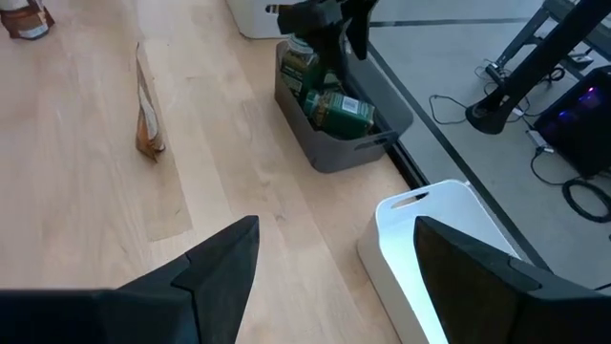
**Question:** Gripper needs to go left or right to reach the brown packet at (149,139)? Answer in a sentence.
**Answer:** Aligning the TCP with the brown packet at (149,139) requires a shift to the left.

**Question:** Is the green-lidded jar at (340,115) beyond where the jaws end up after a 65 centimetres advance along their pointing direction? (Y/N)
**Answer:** N.

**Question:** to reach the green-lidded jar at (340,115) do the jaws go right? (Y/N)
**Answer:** Y.

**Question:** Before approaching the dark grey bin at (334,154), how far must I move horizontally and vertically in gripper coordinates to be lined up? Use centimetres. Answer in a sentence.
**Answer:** The alignment correction needed for the dark grey bin at (334,154) in the gripper's frame is 2.5 centimetres right and 6.2 centimetres down.

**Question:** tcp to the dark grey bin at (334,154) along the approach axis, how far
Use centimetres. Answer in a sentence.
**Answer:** The gripper's remaining advance to be level with the dark grey bin at (334,154) is 28.8 centimetres.

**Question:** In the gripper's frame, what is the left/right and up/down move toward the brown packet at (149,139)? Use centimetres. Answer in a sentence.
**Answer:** In the gripper's own frame, pointing the fingers straight at the brown packet at (149,139) calls for a shift of 19.0 centimetres left and 3.2 centimetres down.

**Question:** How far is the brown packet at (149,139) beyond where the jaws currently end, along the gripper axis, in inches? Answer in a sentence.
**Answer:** In the gripper's forward direction, the gap from the tips to the brown packet at (149,139) measures 9.6 inches.

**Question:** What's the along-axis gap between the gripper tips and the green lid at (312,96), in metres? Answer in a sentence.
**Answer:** The approach depth from the fingertips to the green lid at (312,96) is about 0.364 metres.

